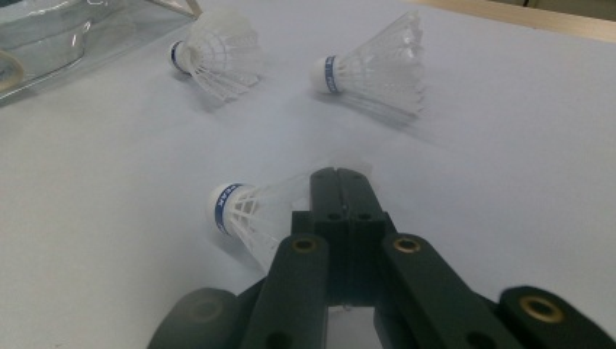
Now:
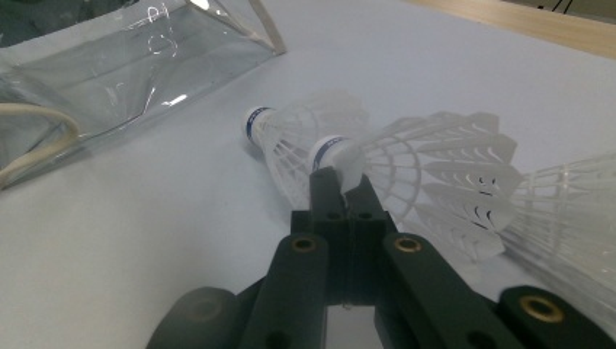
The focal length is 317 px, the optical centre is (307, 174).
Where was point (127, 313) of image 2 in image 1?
[89, 173]
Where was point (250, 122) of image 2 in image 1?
[173, 53]
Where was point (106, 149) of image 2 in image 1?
[51, 88]
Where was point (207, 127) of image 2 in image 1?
[140, 67]
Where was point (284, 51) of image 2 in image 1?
[200, 12]
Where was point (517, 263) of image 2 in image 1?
[356, 111]
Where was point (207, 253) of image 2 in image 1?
[148, 135]
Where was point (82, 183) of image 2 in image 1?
[33, 111]
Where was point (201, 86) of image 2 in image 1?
[132, 43]
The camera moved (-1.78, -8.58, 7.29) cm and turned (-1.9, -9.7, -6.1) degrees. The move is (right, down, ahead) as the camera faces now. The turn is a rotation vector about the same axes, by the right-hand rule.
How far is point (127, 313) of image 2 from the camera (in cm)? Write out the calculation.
Match in image 1: (89, 173)
Lens distortion: small
Without the rotation = (89, 173) rotated by (1.9, 9.7, 6.1) degrees = (162, 145)
Disparity in y = 145 - 313 = -168 px
Pixels from centre = 145 - 174 = -29 px
Depth = (focal length * move down - pixels from centre * move ahead) / disparity = (317 * (-8.58) - (-29) * 7.29) / (-168) = (-2719.86 - (-211.41)) / (-168) = -2508.45 / (-168) = 14.9 cm
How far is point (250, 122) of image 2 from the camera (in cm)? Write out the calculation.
Match in image 1: (173, 53)
Lens distortion: small
Without the rotation = (173, 53) rotated by (1.9, 9.7, 6.1) degrees = (244, 37)
Disparity in y = 37 - 122 = -85 px
Pixels from centre = 37 - 174 = -137 px
Depth = (focal length * move down - pixels from centre * move ahead) / disparity = (317 * (-8.58) - (-137) * 7.29) / (-85) = (-2719.86 - (-998.73)) / (-85) = -1721.13 / (-85) = 20.2 cm
